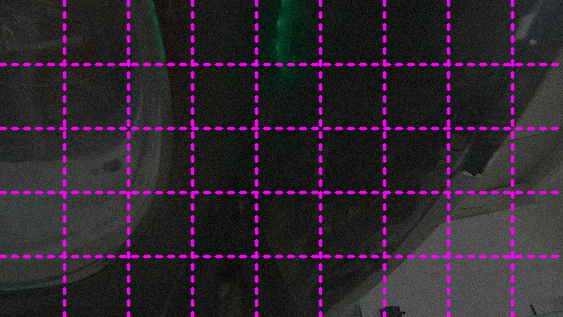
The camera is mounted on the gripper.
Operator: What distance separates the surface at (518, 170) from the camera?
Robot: 2.04 m
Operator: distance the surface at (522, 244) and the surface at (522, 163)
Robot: 0.47 m
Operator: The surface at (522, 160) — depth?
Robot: 1.96 m
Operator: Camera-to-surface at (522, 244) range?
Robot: 1.93 m
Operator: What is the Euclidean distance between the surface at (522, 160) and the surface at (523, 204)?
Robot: 0.28 m
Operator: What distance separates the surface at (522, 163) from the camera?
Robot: 1.99 m
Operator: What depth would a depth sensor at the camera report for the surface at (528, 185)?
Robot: 2.11 m
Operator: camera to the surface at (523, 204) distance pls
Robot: 2.04 m
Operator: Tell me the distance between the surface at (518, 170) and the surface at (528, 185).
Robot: 0.16 m
